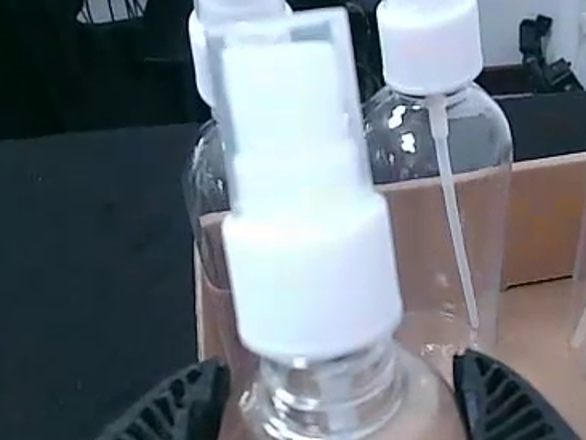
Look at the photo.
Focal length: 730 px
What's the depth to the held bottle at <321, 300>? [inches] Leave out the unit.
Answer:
3.8
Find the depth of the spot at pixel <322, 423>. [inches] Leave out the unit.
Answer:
4.1
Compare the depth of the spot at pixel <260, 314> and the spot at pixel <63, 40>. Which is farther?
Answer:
spot at pixel <63, 40>
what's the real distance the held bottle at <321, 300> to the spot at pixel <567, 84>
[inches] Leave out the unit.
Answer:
54.4
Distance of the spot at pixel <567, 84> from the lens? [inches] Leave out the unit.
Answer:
53.3
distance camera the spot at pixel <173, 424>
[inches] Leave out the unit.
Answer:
4.3
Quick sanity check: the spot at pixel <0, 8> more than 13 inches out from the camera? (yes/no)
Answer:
yes
